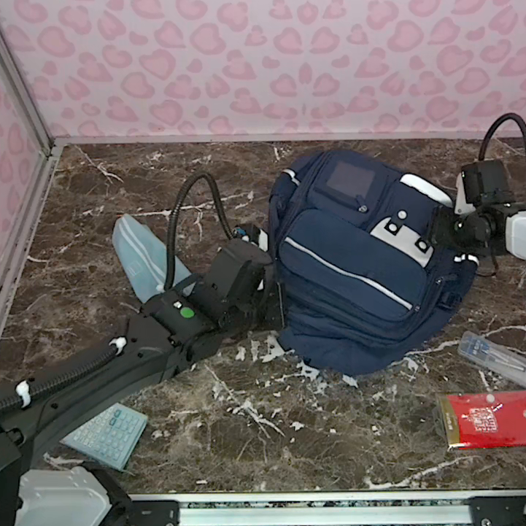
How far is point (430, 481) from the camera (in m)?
0.789
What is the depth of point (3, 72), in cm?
108.0
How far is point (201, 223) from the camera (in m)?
1.088
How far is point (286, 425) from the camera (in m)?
0.843
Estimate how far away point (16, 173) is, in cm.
117.2
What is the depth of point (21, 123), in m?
1.187
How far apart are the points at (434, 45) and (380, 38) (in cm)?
11.4
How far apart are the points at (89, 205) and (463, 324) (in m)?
0.756
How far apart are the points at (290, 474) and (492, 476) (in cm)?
29.5
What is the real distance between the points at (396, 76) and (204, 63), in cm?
40.0
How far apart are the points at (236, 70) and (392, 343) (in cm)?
62.0
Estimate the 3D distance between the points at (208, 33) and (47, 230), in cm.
50.5
